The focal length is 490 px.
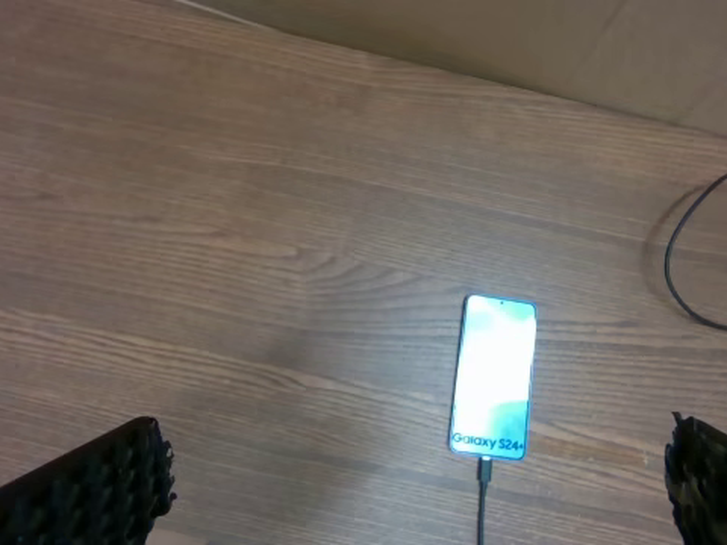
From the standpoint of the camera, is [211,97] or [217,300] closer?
[217,300]

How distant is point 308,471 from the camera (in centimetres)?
46.7

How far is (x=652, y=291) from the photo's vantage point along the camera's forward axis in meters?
0.514

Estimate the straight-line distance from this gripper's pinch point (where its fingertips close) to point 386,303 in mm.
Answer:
412

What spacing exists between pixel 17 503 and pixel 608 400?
52.2 centimetres

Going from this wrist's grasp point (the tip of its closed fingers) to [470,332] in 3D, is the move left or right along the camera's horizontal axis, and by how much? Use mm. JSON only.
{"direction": "right", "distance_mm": 102}

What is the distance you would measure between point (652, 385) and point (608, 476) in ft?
0.345

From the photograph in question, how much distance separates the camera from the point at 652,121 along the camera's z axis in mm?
566

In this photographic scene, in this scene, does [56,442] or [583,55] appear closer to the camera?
[56,442]

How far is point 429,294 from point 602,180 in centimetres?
24.5

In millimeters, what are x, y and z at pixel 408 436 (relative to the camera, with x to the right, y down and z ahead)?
(44, 160, 475)

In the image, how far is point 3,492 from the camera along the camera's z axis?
0.235ft

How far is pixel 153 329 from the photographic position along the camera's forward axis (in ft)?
1.634

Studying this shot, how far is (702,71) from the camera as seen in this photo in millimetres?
482

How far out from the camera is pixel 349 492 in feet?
1.519

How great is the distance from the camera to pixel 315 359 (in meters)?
0.492

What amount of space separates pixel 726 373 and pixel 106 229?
2.189 ft

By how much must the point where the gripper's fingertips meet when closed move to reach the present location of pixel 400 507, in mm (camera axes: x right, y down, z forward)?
(28, 188, 365)

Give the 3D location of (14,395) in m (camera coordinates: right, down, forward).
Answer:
(-0.323, 0.115, 0.482)

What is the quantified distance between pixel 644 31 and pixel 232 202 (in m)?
0.447

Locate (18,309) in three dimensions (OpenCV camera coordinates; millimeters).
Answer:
(-332, 36, 501)

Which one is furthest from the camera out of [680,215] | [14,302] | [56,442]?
[680,215]

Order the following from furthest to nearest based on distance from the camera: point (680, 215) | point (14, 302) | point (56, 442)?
point (680, 215)
point (14, 302)
point (56, 442)

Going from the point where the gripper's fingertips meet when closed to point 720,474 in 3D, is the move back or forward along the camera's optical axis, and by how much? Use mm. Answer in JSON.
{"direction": "back", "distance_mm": 24}

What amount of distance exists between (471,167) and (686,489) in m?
0.495

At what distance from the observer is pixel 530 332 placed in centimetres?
49.4

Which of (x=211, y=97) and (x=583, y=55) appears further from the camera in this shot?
(x=211, y=97)
